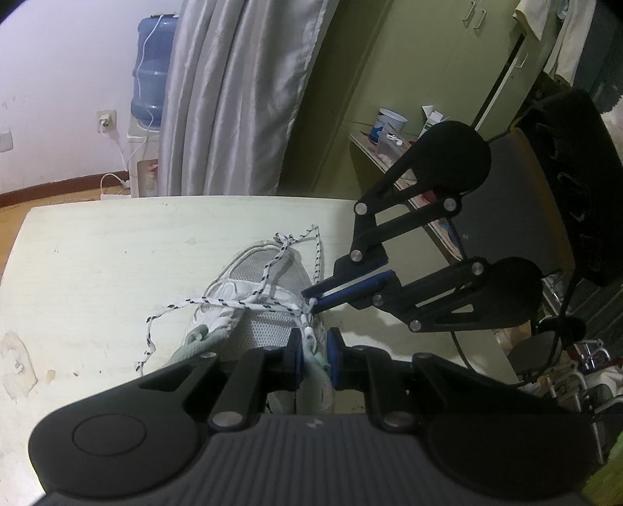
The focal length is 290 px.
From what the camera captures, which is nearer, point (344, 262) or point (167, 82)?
point (344, 262)

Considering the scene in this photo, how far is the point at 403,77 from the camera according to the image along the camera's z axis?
0.817 metres

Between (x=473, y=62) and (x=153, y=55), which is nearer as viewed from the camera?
(x=153, y=55)

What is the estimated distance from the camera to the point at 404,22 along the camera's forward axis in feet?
2.105

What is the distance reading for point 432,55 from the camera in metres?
0.764

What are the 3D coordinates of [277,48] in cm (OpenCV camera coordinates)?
(-7.7, -44.7, 47.6)

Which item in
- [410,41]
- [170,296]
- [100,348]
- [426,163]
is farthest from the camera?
[410,41]

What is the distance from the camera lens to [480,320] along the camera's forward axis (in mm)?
162

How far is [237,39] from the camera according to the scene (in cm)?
53.6

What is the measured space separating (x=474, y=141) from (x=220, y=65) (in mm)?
717

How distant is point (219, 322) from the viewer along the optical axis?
6.05 inches

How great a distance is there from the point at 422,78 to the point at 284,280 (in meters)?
1.009

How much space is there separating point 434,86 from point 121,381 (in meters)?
1.200

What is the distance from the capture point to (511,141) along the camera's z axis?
0.130m

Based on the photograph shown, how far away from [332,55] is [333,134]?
0.279 metres

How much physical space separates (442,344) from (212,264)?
263mm

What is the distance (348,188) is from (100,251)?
1.023 m

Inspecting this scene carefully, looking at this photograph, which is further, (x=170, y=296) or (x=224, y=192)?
(x=224, y=192)

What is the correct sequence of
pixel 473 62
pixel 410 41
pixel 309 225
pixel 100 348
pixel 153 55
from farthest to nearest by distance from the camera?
pixel 473 62, pixel 410 41, pixel 153 55, pixel 309 225, pixel 100 348

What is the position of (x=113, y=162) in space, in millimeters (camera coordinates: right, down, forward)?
(-875, -443, 987)

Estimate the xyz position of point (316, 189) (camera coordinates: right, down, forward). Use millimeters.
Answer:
(8, -284, 1083)

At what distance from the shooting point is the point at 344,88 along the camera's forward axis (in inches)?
31.53

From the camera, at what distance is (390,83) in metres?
0.823
